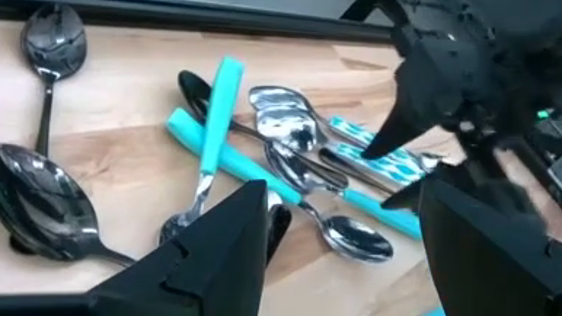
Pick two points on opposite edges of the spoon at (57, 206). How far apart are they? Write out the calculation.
Real size ≈ 3.7 cm
Edges: (17, 240), (80, 188)
Size in pixels = √((80 - 17)² + (240 - 188)²) = 82 px
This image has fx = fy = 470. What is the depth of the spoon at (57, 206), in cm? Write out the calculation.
Depth = focal length · real size / size in pixels = 470 · 3.7 / 82 = 21.2 cm
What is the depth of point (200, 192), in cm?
29.5
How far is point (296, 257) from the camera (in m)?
0.32
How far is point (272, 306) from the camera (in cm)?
28.6
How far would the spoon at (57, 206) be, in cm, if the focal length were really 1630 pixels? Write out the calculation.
Depth = focal length · real size / size in pixels = 1630 · 3.7 / 82 = 73.5 cm
